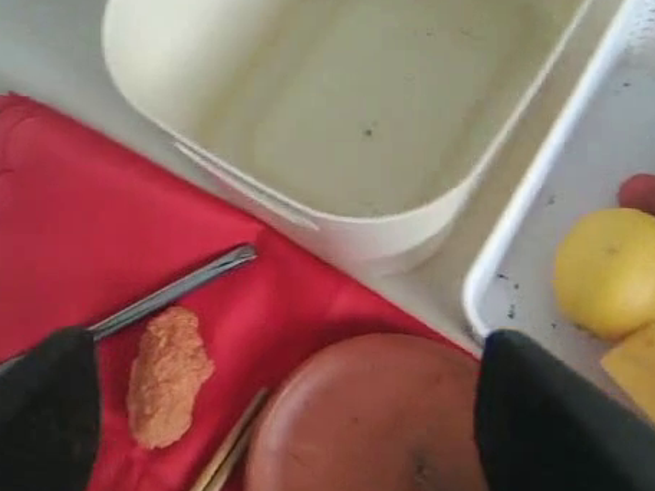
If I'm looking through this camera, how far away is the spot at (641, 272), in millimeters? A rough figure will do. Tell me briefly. 331 mm, roughly.
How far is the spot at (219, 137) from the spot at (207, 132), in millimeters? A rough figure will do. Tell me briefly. About 8 mm.
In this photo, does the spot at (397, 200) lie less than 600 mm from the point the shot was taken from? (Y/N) Y
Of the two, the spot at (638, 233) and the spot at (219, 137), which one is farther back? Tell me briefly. Farther: the spot at (219, 137)
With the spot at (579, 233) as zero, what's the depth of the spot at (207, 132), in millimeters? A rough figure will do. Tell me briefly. 68 mm behind.
